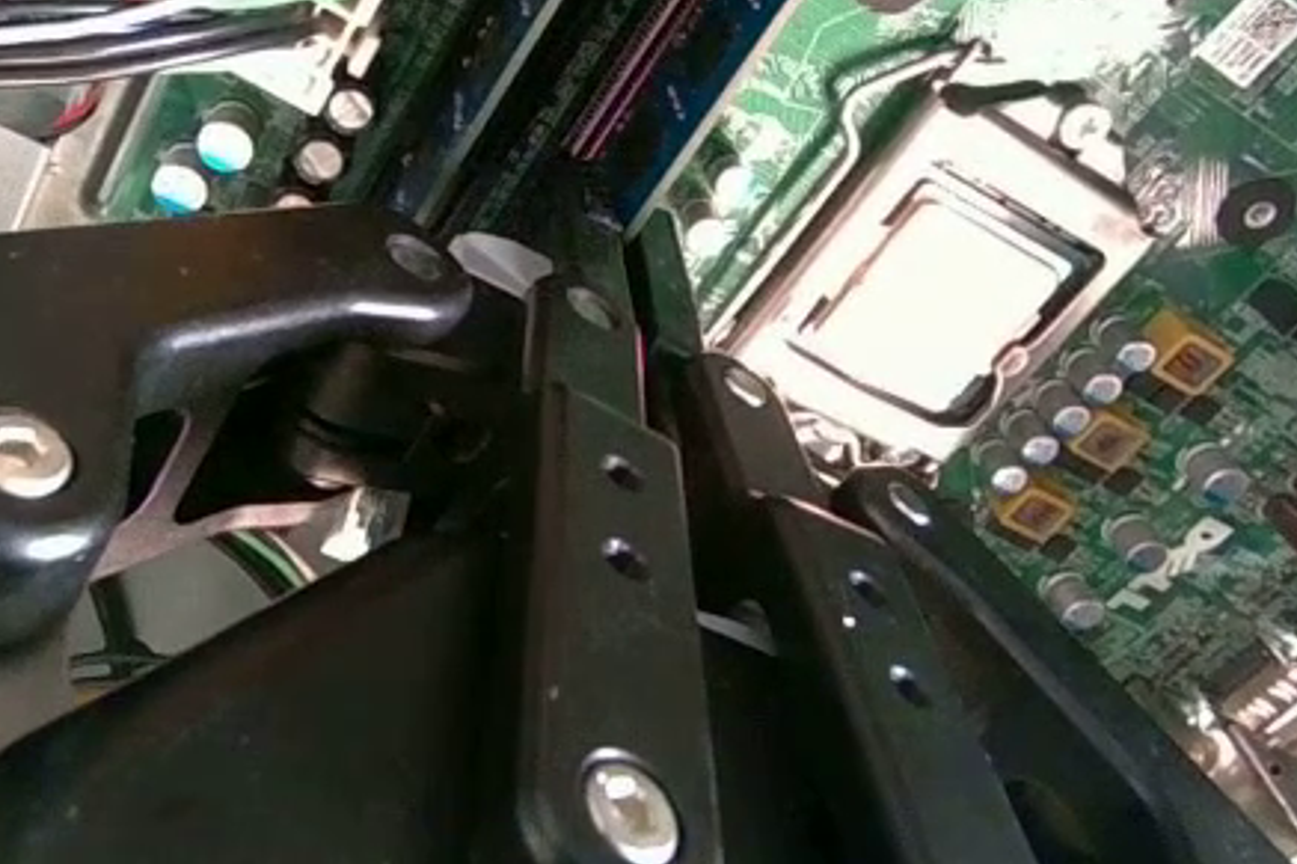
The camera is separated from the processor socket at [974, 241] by 178 mm.
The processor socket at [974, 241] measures 56 mm across.
